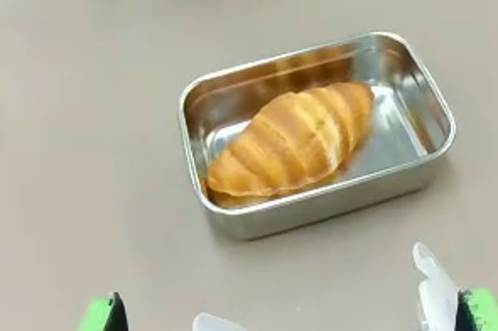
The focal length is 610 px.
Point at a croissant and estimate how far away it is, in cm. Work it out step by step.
Position in the image: (306, 132)
Opposite edges: (210, 168), (371, 115)
Span in the image = √((371 - 210)² + (168 - 115)²) = 169 px
True span ≈ 13.0 cm
Depth = focal length · true span / span in the image = 610 · 13.0 / 169 = 46.9 cm
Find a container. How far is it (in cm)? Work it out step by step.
Position in the image: (411, 132)
Opposite edges: (294, 53), (340, 214)
Span in the image = √((340 - 294)² + (214 - 53)²) = 167 px
True span ≈ 12.9 cm
Depth = focal length · true span / span in the image = 610 · 12.9 / 167 = 47.1 cm
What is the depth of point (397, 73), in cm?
48.7
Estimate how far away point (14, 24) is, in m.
0.634
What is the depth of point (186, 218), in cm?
45.8
